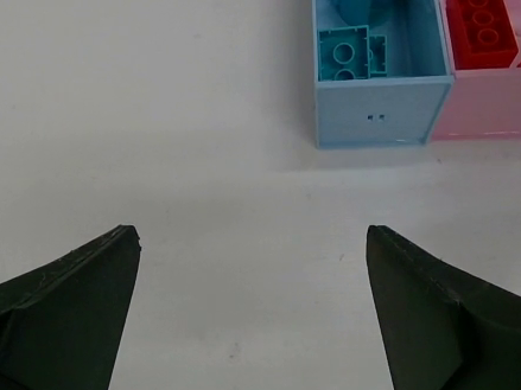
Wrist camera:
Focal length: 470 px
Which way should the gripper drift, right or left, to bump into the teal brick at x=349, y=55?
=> right
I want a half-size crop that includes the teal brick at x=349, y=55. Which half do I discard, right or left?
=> left
